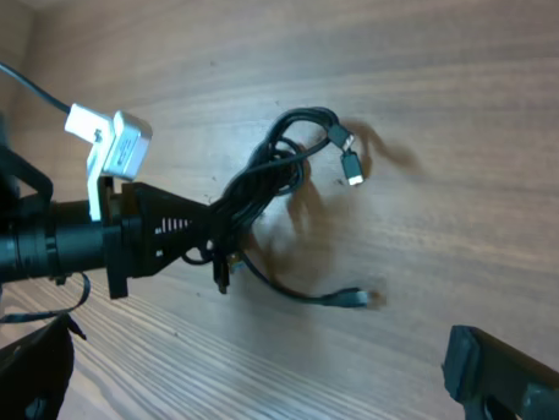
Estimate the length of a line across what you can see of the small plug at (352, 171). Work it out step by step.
True span ≈ 3.0 cm
Edges: (347, 151), (356, 184)
Span in pixels = sqrt((356 - 347)^2 + (184 - 151)^2) = 34 px
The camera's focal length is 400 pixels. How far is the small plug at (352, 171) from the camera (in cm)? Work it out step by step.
Distance from the camera = focal length * true span / span in pixels = 400 * 3.0 / 34 = 35.3 cm
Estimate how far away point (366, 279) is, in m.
0.330
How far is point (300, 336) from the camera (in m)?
0.356
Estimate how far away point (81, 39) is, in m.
0.724
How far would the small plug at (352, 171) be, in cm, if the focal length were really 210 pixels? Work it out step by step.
Distance from the camera = focal length * true span / span in pixels = 210 * 3.0 / 34 = 18.5 cm
